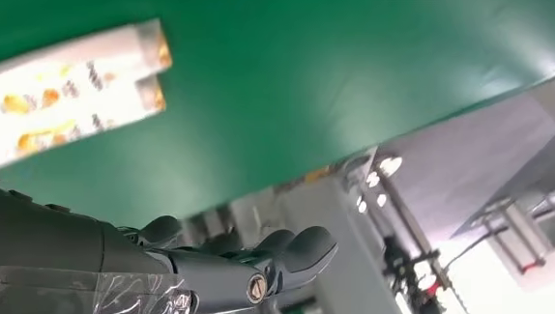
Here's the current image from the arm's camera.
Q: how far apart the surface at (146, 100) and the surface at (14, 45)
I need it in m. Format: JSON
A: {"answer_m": 0.125}
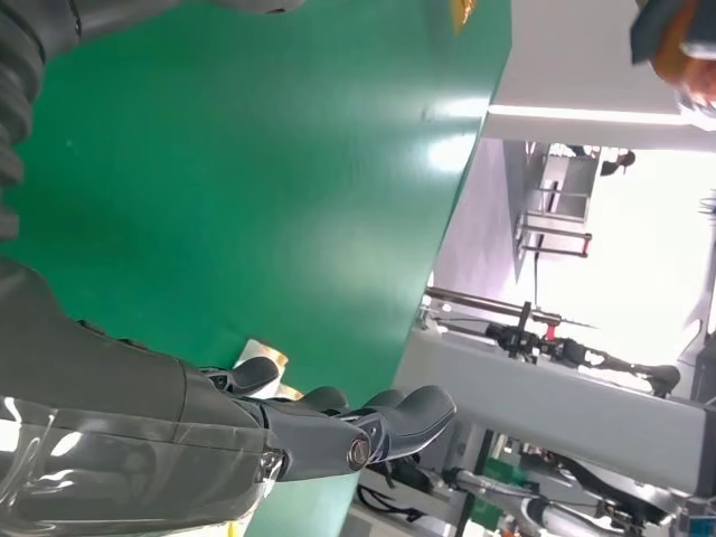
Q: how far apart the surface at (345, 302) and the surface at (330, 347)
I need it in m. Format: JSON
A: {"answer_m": 0.060}
